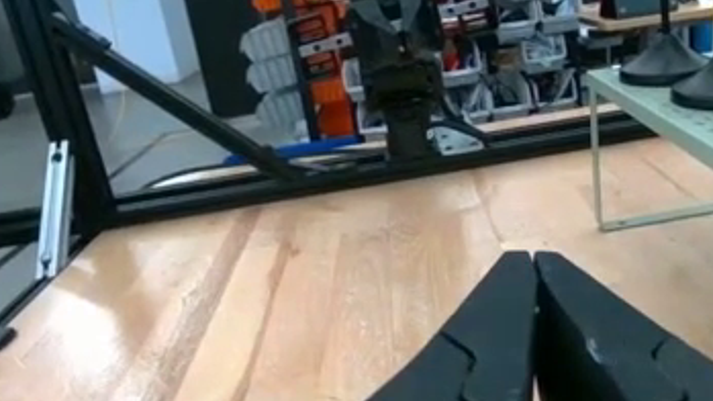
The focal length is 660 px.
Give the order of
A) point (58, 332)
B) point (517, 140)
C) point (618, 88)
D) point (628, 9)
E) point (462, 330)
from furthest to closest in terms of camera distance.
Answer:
1. point (628, 9)
2. point (517, 140)
3. point (58, 332)
4. point (618, 88)
5. point (462, 330)

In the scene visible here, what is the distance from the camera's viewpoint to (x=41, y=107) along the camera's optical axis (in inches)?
29.36

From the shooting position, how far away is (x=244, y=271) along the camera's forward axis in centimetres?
62.4

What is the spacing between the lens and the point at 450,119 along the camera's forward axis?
32.42 inches

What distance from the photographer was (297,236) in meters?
0.671

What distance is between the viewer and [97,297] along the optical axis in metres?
0.635

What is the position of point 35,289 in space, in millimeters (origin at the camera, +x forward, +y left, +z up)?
(687, 296, -82)

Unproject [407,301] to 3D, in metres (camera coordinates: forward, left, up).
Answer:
(0.509, -0.040, -0.076)

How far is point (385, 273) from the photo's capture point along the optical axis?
22.04 inches

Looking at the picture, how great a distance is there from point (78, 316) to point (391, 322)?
282 millimetres

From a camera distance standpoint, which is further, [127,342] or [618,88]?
[127,342]

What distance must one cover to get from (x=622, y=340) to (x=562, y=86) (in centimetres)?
244.9

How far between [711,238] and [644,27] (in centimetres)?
173.6

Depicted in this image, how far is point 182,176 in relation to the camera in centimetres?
92.8

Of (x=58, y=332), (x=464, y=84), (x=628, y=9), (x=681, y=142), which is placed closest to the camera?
(x=681, y=142)

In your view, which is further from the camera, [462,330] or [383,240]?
[383,240]

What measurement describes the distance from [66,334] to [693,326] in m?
0.477

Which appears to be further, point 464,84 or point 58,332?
point 464,84

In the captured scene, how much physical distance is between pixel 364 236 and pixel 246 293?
125mm

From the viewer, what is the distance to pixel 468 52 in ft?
8.222

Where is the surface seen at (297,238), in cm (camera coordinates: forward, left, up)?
(67.1, 5.4, -3.6)

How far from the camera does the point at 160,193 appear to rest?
33.12 inches

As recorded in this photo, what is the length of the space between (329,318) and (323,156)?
0.364m
